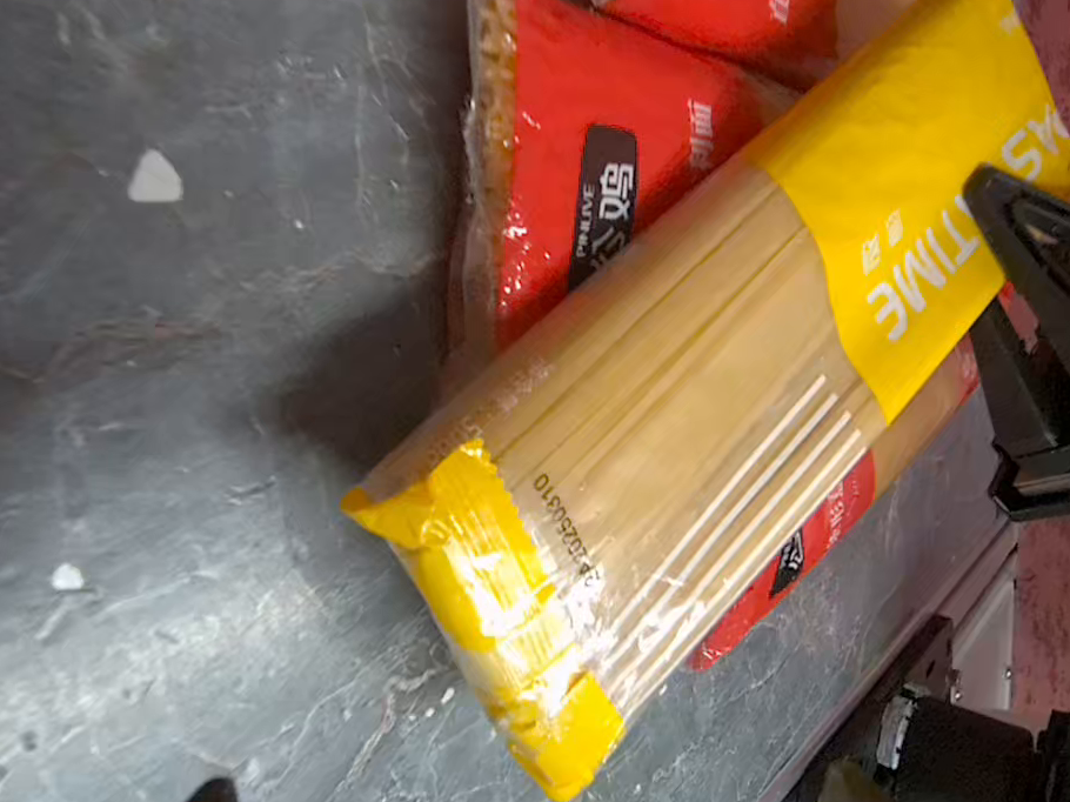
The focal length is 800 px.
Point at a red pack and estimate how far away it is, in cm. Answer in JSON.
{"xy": [607, 115], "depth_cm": 18.1}
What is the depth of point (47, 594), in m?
0.128
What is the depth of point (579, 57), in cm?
17.3
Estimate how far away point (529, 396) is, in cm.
15.5
